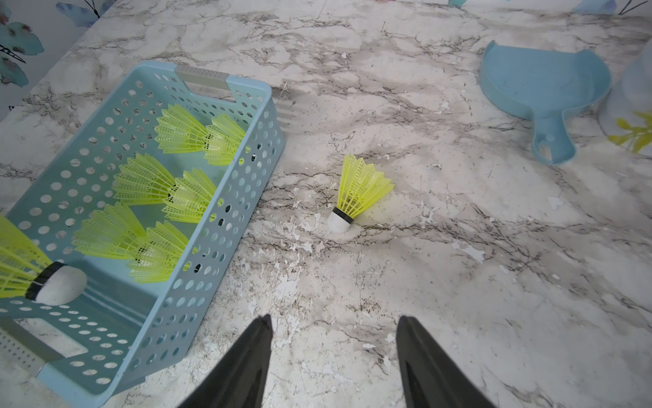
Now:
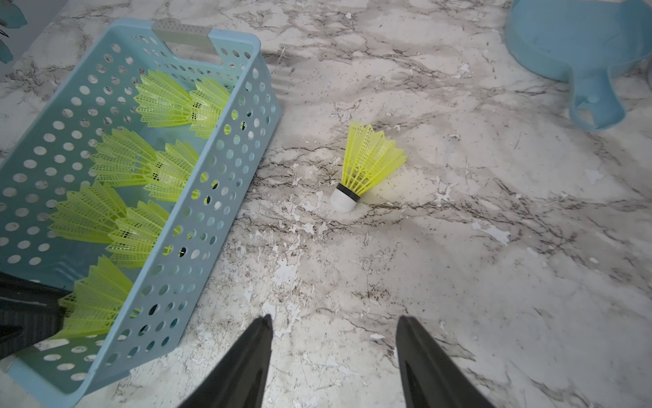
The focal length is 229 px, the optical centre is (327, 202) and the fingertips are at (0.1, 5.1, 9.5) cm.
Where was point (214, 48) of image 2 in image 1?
[230, 90]
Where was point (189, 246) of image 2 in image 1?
[203, 263]
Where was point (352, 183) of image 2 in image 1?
[346, 207]
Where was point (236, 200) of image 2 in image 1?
[244, 221]
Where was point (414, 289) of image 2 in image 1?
[401, 303]
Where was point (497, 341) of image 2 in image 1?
[474, 349]
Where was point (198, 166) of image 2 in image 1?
[217, 193]
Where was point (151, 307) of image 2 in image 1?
[169, 318]
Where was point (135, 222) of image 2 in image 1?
[153, 241]
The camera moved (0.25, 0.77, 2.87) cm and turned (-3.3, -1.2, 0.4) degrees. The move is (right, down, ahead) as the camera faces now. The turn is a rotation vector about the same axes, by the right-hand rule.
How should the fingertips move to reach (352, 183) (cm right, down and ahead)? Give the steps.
Same point in image 1: (346, 207)
Lens distortion: small, but non-square pixels can throw off triangulation
Depth by eye ≈ 21.9 cm
Right of the camera = (x - centre x) * depth / focal length = (352 - 327) * 21.9 / 229 = 2.4 cm
Down from the camera = (y - centre y) * depth / focal length = (183 - 202) * 21.9 / 229 = -1.8 cm
Offset = (right, down, depth) - fingertips = (2.4, -1.8, 21.9) - (0.1, 5.1, 9.5) = (2.3, -6.9, 12.4) cm
If I closed now, would that point be between the fingertips? no
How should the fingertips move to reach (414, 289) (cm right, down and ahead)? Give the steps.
Same point in image 1: (401, 303)
Lens distortion: small
Corrected for the turn = (401, 303) rotated by (3.3, 1.2, -0.4) degrees = (405, 288)
Parallax in x = 405 - 414 = -9 px, too small to triangulate
Depth by eye ≈ 20.8 cm
Right of the camera ≈ 7.9 cm
Down from the camera ≈ 7.4 cm
Offset = (right, down, depth) - fingertips = (7.9, 7.4, 20.8) - (0.1, 5.1, 9.5) = (7.8, 2.3, 11.3) cm
If I closed now, would that point be between the fingertips? no
